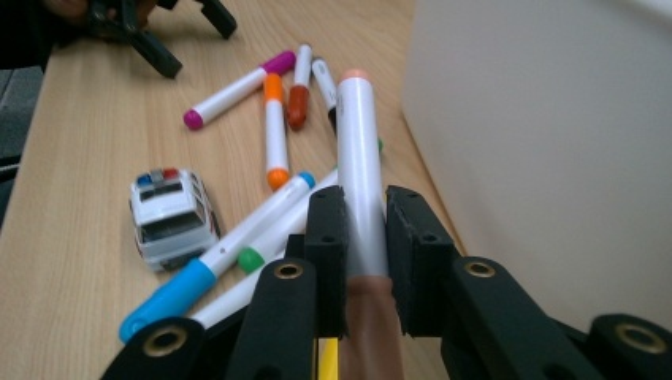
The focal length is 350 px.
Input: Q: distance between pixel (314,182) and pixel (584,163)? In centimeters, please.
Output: approx. 15.1 cm
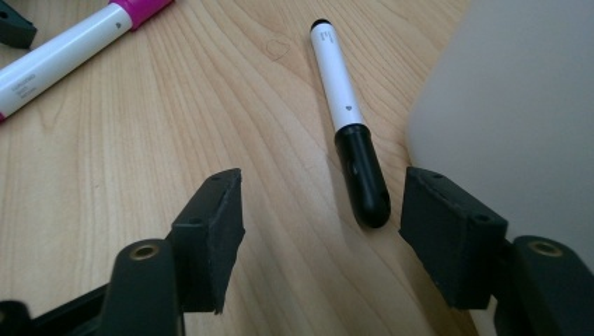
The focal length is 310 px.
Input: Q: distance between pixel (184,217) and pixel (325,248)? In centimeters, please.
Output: approx. 7.1 cm
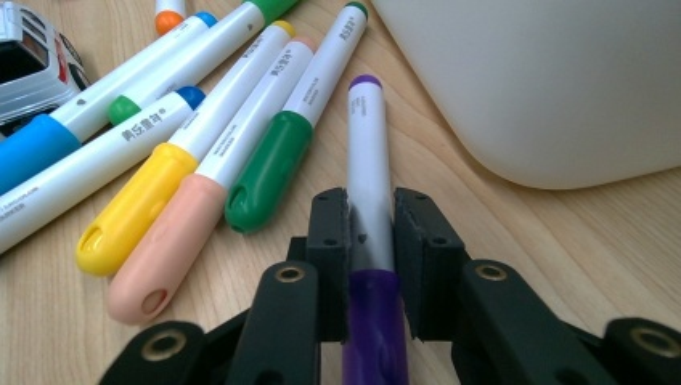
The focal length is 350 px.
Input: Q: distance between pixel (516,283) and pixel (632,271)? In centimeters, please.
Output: approx. 7.5 cm
